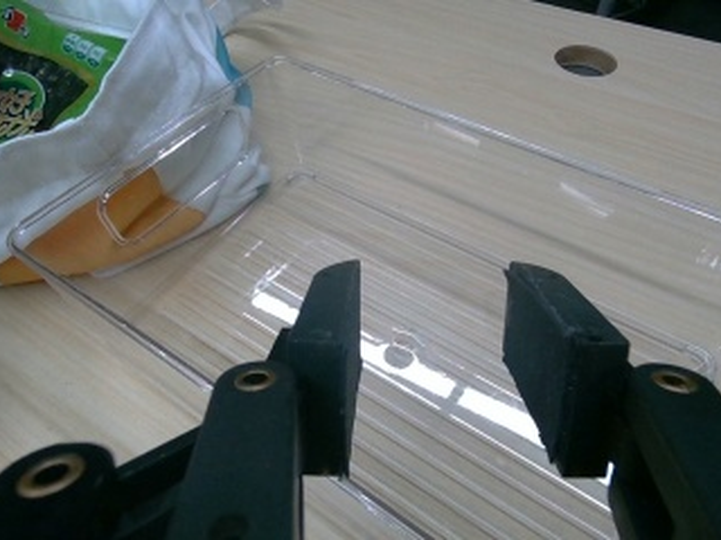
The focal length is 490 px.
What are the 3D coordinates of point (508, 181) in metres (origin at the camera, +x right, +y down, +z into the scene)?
(0.094, -0.056, 0.304)

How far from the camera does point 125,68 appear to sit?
0.21 m

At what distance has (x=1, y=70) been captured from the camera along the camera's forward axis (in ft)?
0.87

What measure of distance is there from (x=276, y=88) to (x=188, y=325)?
21.2 centimetres

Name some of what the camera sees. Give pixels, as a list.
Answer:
- clear tray [636,192]

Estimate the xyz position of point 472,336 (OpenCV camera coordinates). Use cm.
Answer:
(5.5, 3.3, 23.7)

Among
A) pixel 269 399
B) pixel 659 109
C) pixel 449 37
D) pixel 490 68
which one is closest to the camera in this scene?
pixel 269 399

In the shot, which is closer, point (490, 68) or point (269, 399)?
point (269, 399)

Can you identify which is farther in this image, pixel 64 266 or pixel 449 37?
pixel 449 37

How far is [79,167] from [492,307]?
0.643ft

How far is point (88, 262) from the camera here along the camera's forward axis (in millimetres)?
257

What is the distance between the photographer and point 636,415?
6.5 cm

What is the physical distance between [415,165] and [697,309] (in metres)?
0.18

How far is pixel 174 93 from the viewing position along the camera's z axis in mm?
232

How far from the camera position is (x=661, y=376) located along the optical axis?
6.8 centimetres

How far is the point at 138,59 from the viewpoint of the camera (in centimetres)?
21.5

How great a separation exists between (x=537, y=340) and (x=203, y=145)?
0.756 ft

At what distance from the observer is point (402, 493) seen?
195mm
